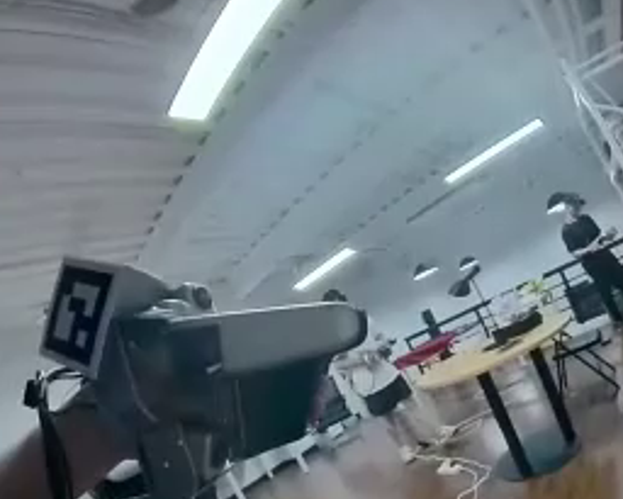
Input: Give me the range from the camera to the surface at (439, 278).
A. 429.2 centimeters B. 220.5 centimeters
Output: A. 429.2 centimeters
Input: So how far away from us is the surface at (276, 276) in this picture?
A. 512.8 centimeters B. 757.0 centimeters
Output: A. 512.8 centimeters
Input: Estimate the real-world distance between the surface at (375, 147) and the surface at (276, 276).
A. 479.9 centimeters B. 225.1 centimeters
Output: B. 225.1 centimeters
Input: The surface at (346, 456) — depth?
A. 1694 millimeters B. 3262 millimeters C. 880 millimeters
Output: B. 3262 millimeters
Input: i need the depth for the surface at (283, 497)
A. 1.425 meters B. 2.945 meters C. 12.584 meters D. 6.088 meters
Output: B. 2.945 meters
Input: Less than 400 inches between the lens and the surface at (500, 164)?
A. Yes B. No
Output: A. Yes
